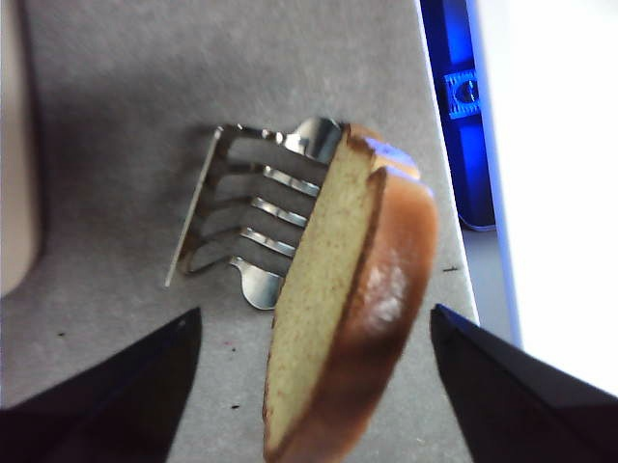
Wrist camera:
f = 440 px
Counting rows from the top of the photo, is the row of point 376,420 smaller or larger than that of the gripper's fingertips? larger
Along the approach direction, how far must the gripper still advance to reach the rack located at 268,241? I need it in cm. 12.4 cm
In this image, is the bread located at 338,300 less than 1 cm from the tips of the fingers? no
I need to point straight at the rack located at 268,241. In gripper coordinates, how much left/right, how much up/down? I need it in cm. left 2.8 cm, down 2.3 cm
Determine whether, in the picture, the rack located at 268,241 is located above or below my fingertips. above
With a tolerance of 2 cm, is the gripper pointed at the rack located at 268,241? no
